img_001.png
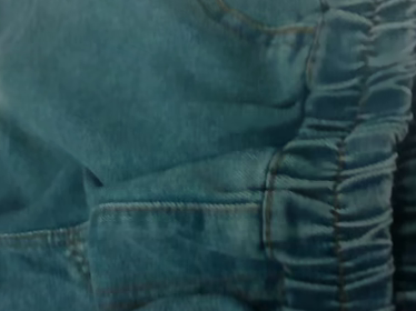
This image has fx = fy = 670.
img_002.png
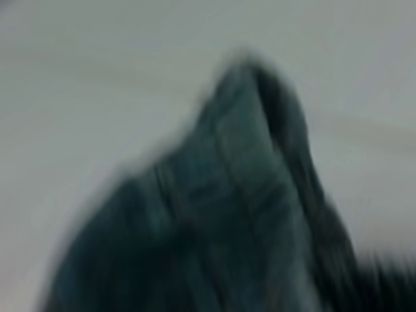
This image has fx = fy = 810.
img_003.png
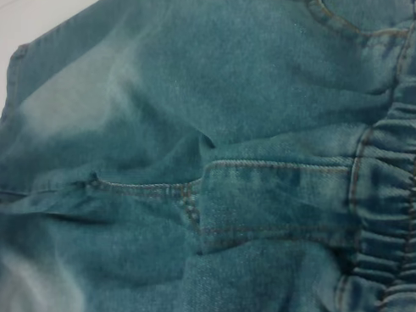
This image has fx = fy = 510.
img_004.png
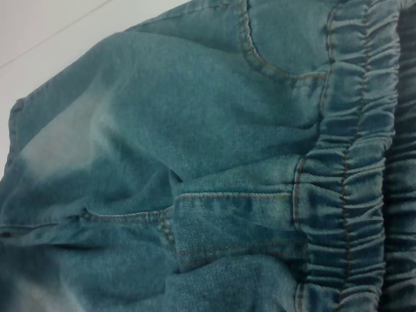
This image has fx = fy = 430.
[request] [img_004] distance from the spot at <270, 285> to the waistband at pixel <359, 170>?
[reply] 7.8 cm
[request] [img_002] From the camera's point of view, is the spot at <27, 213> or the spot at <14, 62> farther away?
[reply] The spot at <14, 62>
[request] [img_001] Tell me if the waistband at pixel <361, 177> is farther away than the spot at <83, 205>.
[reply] No
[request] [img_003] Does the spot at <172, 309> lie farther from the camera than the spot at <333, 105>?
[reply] Yes
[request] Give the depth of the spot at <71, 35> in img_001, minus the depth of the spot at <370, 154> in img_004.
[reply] 12.6 cm
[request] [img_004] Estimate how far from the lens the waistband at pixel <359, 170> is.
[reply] 21.8 cm
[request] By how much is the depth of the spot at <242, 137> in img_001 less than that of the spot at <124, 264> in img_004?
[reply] 7.0 cm
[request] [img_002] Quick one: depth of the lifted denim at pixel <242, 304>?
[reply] 26.9 cm
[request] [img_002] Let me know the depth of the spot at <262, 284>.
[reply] 26.6 cm
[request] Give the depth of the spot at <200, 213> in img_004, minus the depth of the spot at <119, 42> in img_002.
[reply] -37.9 cm
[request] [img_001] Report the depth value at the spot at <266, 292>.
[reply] 25.2 cm
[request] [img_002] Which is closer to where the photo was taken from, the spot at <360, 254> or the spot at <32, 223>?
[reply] The spot at <360, 254>
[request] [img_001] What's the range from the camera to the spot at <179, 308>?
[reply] 26.4 cm
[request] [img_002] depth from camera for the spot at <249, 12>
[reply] 61.0 cm
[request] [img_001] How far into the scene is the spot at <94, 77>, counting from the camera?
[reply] 32.4 cm
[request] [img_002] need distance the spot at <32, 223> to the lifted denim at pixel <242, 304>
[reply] 25.9 cm
